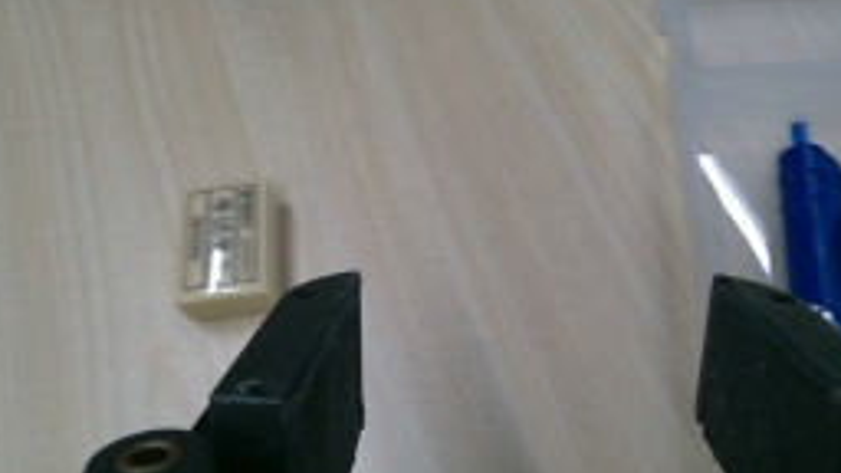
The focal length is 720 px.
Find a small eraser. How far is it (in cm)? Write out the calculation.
Position in the image: (228, 280)
Edge pixels: (229, 185), (229, 316)
Apparent size = 316 - 185 = 131 px
Actual size ≈ 3.3 cm
Distance from the camera = focal length × actual size / apparent size = 720 × 3.3 / 131 = 18.1 cm
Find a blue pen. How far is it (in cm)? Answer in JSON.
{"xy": [813, 182], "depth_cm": 17.0}
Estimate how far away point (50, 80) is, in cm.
21.7
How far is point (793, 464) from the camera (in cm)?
7.7
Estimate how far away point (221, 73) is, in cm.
21.3
